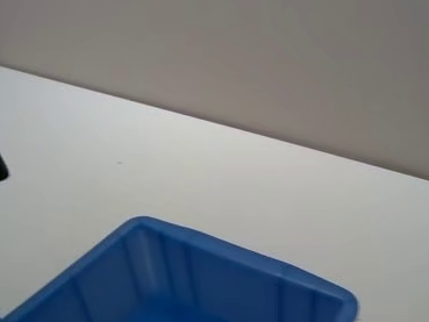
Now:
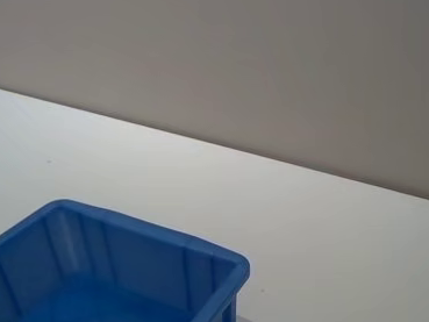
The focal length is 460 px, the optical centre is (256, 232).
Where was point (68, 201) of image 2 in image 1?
[148, 219]
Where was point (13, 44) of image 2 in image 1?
[83, 38]
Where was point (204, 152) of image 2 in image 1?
[282, 154]
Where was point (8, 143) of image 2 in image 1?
[79, 143]
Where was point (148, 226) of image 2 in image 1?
[237, 250]
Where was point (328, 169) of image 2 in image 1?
[421, 173]
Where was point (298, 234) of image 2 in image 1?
[393, 252]
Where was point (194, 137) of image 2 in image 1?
[270, 136]
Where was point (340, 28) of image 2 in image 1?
out of view
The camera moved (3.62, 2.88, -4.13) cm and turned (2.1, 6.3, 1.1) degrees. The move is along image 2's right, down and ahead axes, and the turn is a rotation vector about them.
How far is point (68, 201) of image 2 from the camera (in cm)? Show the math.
In image 1: (148, 219)
Lens distortion: small
Without the rotation = (148, 219) rotated by (-2.1, -6.3, -1.1) degrees = (93, 238)
Shift in y = 238 − 201 = 37 px
Pixels from centre = 238 − 232 = 6 px
Depth = (focal length × move down − pixels from centre × move ahead) ÷ shift = (460 × 2.88 − 6 × (-4.13)) ÷ 37 = (1324.8 − (-24.78)) ÷ 37 = 1349.58 ÷ 37 = 36.5 cm
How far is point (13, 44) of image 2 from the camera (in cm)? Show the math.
In image 1: (83, 38)
Lens distortion: small
Without the rotation = (83, 38) rotated by (-2.1, -6.3, -1.1) degrees = (22, 52)
Shift in x = 22 − 13 = 9 px, too small to triangulate
Depth ≈ 67.5 cm
